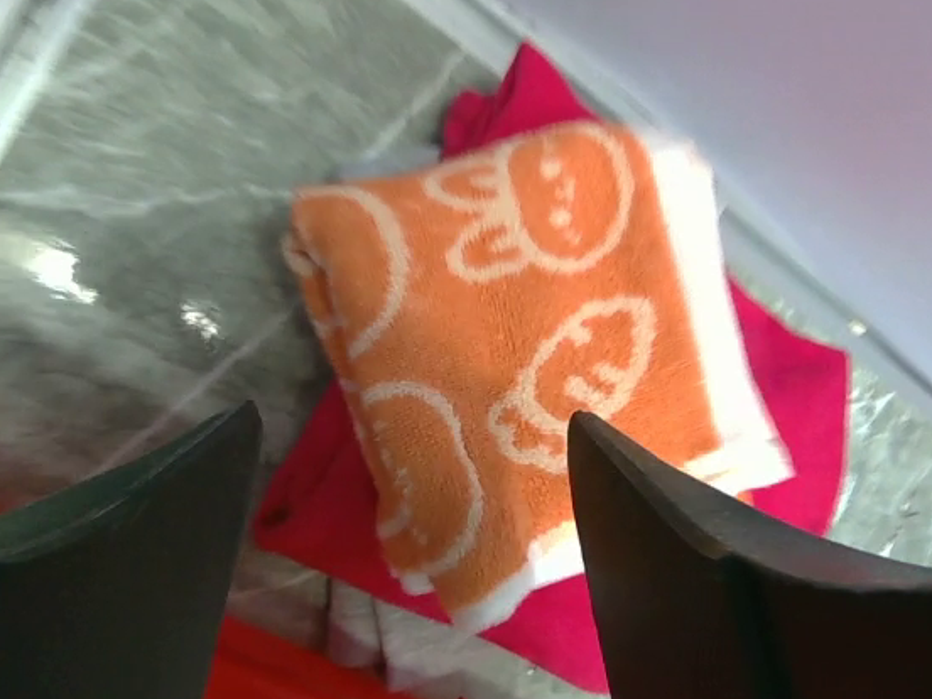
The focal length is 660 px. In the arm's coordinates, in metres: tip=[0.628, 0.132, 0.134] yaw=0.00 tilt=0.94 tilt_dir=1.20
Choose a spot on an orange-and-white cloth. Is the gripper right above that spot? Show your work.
Orange-and-white cloth: at (502, 289)
Spot straight below the gripper: (350, 400)
Offset right in the picture ≈ 0.039 m
Offset up in the picture ≈ 0.032 m
Picture right, in the arm's axes = (cos(yaw), sin(yaw)) = (cos(0.00), sin(0.00)) = (1.000, 0.000)
Picture up, in the arm's axes = (-sin(yaw), cos(yaw)) = (0.000, 1.000)
Move = offset right * picture right + offset up * picture up = 0.039 * (1.000, 0.000) + 0.032 * (0.000, 1.000) = (0.039, 0.032) m
New position = tip + move = (0.628, 0.132) + (0.039, 0.032) = (0.667, 0.164) m
Length of the move = sqrt(0.039^2 + 0.032^2) = 0.050 m
Lined up (within 0.02 m)? 0.050 >= 0.02, so no
